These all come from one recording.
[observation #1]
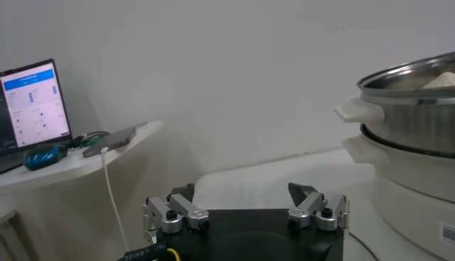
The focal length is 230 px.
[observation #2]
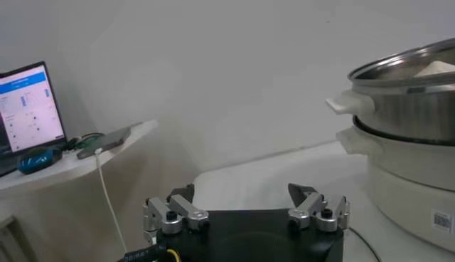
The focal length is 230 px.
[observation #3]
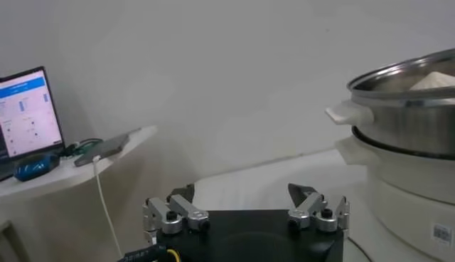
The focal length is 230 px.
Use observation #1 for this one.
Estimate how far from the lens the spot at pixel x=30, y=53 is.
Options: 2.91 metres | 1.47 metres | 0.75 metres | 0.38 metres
0.75 metres
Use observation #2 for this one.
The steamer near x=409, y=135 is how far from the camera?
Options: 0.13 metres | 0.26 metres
0.26 metres
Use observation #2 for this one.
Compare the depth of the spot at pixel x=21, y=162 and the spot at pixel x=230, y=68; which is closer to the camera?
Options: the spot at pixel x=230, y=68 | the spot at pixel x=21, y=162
the spot at pixel x=21, y=162
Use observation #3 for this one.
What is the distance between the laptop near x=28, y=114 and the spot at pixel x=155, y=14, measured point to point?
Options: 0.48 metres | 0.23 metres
0.48 metres
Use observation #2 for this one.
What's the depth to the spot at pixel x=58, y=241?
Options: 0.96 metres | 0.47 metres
0.96 metres
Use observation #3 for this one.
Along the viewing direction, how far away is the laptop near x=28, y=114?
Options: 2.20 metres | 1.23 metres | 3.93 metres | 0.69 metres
0.69 metres
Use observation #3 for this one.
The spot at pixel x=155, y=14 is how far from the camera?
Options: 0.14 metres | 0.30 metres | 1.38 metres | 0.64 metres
0.64 metres
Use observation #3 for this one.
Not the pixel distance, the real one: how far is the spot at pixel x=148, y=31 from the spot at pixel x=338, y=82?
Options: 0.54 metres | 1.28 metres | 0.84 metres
0.54 metres
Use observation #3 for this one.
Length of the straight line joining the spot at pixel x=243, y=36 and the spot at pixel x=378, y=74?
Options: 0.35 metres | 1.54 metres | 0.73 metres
0.35 metres
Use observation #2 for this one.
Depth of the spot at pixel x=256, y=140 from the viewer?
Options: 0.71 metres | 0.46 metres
0.71 metres
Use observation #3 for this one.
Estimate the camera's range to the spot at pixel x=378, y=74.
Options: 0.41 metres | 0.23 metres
0.41 metres
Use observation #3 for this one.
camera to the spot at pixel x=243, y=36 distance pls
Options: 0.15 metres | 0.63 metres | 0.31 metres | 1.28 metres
0.63 metres
